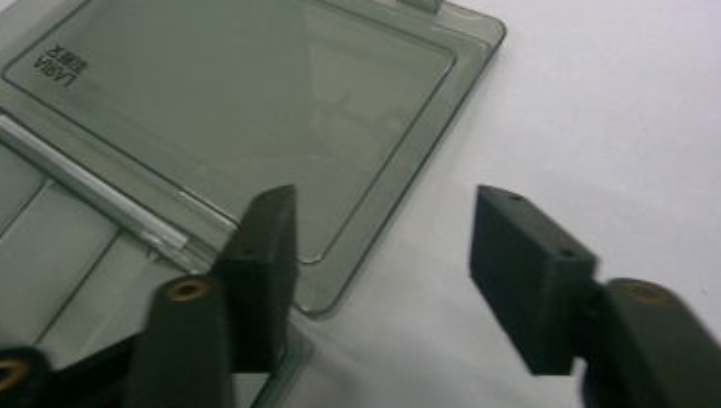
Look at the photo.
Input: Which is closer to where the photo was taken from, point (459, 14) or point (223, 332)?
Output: point (223, 332)
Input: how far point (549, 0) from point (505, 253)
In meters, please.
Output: 0.143 meters
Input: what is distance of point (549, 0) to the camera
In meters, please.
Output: 0.178 meters
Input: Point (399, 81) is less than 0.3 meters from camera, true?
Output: yes
